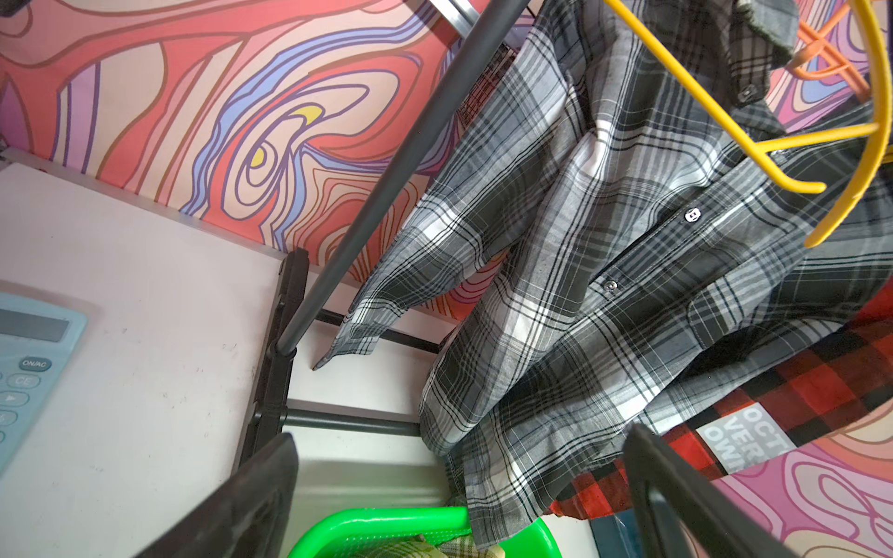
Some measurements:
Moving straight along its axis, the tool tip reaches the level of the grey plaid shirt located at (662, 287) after 21.6 centimeters.
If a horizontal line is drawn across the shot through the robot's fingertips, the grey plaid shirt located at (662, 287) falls above it.
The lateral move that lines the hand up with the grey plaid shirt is 21.9 centimeters to the right.
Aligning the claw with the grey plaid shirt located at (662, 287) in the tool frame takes 21.9 centimeters to the right and 6.6 centimeters down.
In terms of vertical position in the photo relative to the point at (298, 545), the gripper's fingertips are further up.
